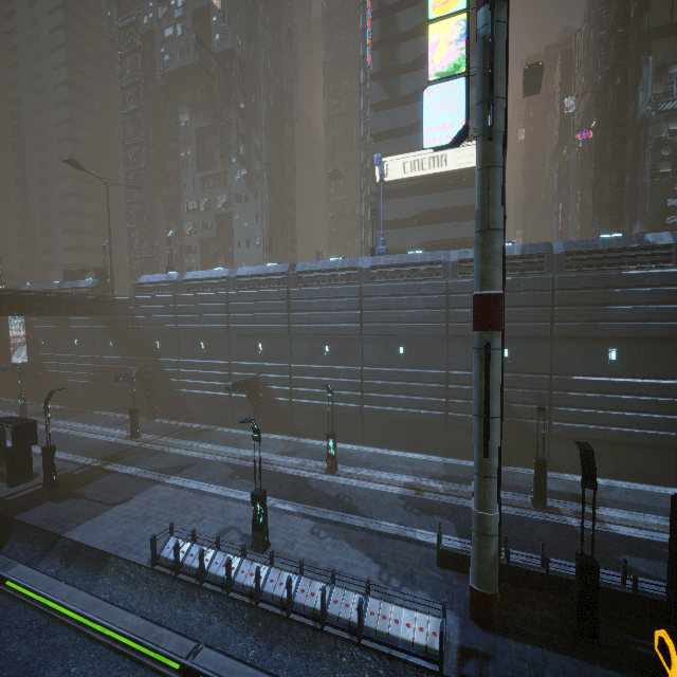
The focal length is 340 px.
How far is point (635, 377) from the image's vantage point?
1919 centimetres

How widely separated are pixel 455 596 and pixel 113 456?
23.5 meters

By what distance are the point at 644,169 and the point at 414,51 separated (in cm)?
2326

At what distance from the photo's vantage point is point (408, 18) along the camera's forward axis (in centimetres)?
3312

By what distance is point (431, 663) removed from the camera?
30.6 feet

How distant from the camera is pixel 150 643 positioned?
10.4 metres

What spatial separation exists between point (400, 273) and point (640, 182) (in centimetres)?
2147

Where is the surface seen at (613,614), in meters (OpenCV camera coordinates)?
(8.78, 8.81, 10.83)

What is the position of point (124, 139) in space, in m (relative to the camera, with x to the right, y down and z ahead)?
(-30.75, -28.62, 48.59)

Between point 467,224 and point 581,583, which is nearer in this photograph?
point 581,583

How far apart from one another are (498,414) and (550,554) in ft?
27.2

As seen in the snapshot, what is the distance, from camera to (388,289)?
2372 cm

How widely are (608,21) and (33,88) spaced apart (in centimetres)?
8502

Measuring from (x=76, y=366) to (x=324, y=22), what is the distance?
7401 centimetres

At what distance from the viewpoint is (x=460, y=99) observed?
34.1 ft

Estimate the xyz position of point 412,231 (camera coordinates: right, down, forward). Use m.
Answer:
(7.43, -10.85, 34.22)

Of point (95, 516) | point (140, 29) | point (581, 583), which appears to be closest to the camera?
point (581, 583)

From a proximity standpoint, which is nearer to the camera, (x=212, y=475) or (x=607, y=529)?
(x=607, y=529)

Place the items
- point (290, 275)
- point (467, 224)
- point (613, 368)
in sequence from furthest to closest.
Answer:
point (467, 224), point (290, 275), point (613, 368)

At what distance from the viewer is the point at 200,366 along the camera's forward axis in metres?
30.5

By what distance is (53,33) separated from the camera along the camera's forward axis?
57.3 meters

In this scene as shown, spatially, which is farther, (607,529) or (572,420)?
(572,420)

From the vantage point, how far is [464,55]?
1027cm
